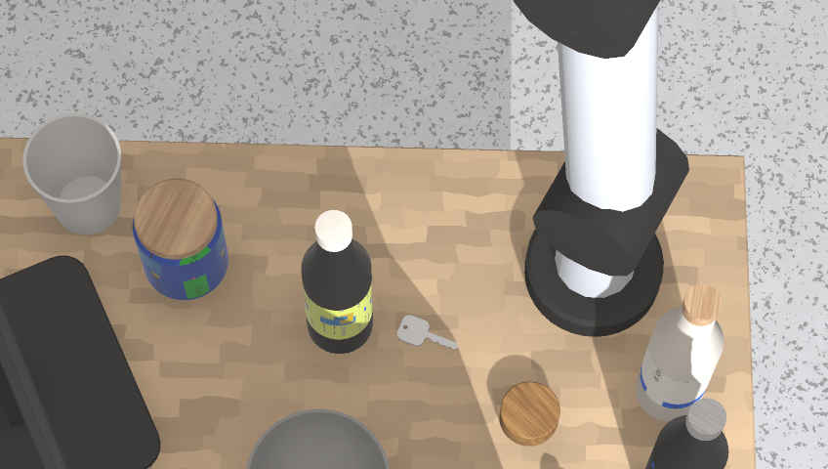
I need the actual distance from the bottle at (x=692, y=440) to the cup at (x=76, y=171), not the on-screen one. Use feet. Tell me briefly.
2.1 ft or so.
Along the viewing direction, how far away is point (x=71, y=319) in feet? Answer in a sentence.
The depth is 6.4 ft.
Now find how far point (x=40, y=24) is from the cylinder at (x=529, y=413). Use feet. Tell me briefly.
~4.6 ft
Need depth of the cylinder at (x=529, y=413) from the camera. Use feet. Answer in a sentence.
The cylinder at (x=529, y=413) sits about 6.3 ft away.
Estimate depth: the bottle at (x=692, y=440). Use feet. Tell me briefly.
Close to 5.6 ft.
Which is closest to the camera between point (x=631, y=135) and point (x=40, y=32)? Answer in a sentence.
Point (x=631, y=135) sits closer.
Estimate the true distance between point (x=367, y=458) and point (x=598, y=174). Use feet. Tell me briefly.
Straight line: 1.2 ft.
